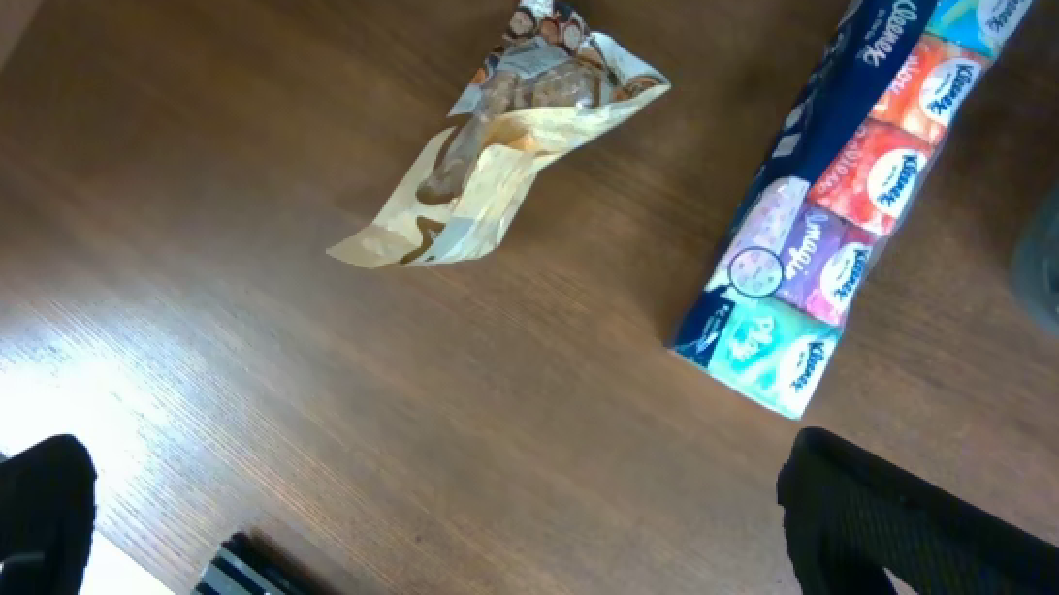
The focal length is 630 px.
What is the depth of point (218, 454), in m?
0.43
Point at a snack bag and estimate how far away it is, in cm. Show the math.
Location: (563, 84)
Endpoints: (428, 262), (600, 33)
Apparent size = sqrt((600 - 428)^2 + (262 - 33)^2) = 286 px
Actual size ≈ 16.6 cm
Depth = focal length * actual size / apparent size = 630 * 16.6 / 286 = 36.6 cm
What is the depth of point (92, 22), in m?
0.48
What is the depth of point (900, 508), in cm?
6.8
